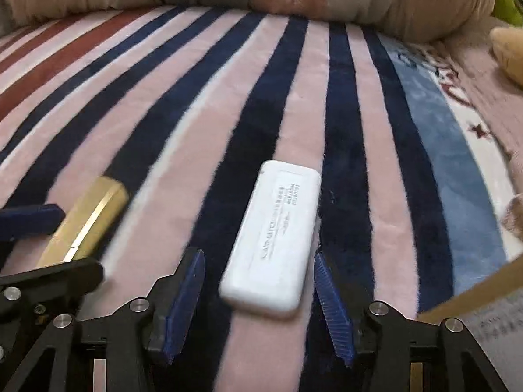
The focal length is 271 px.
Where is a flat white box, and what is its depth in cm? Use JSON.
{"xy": [274, 235], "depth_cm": 12.5}
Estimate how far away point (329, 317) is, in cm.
9.0
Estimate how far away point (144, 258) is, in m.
0.125
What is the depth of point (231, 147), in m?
0.178
